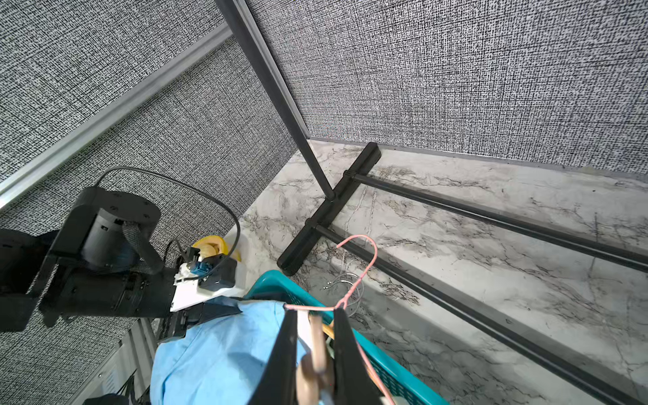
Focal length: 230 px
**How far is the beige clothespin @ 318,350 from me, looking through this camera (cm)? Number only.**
8.4

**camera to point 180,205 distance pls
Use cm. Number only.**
65.3

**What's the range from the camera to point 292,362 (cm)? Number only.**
6.7

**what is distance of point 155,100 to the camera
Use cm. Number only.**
56.1

